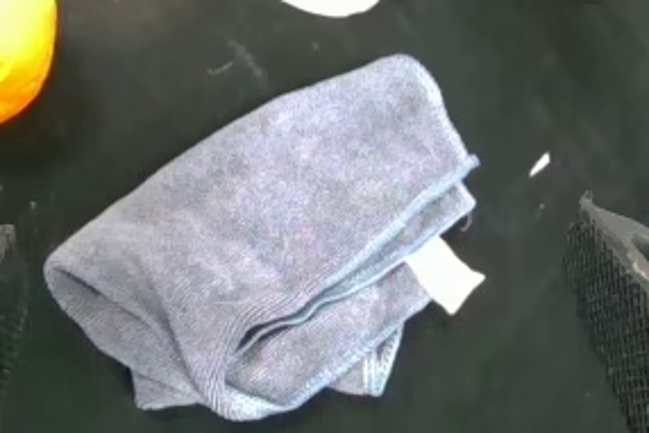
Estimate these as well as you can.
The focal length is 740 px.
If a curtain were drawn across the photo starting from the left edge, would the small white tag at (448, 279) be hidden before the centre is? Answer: no
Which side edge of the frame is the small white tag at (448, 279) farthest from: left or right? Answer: left
